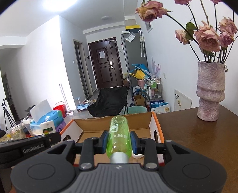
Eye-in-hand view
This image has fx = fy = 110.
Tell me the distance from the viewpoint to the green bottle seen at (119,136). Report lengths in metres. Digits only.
0.117
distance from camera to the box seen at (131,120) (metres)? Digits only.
0.406
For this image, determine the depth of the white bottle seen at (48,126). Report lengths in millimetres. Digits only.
173
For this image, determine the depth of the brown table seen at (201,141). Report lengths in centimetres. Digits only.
27.6
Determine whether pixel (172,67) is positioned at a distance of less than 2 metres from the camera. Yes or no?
Yes
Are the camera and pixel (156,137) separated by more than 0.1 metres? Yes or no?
Yes
